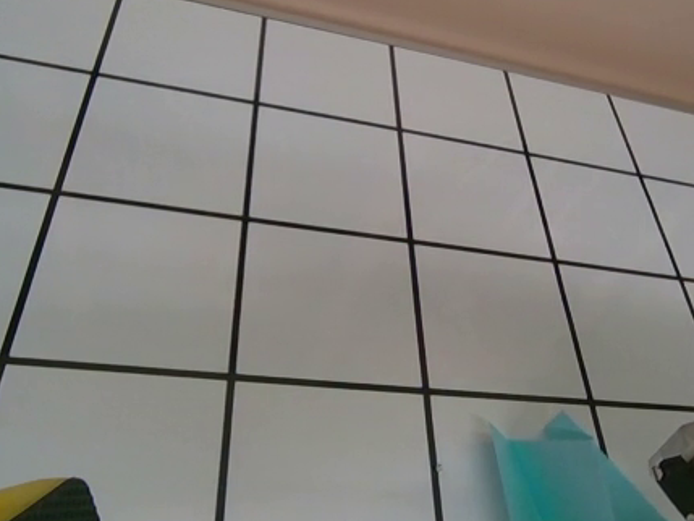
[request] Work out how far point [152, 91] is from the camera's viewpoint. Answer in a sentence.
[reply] From the lens, point [152, 91] is about 41.7 centimetres away.
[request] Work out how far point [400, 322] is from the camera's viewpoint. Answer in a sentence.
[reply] From the lens, point [400, 322] is about 35.4 centimetres away.
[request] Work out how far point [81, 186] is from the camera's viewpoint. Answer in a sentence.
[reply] From the lens, point [81, 186] is about 36.0 centimetres away.
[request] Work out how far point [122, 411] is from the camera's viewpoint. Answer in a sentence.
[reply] From the lens, point [122, 411] is about 29.1 centimetres away.
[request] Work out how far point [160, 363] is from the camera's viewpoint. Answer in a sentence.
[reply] From the lens, point [160, 363] is about 30.9 centimetres away.
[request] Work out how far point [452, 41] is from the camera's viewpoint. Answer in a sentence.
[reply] From the lens, point [452, 41] is about 54.3 centimetres away.
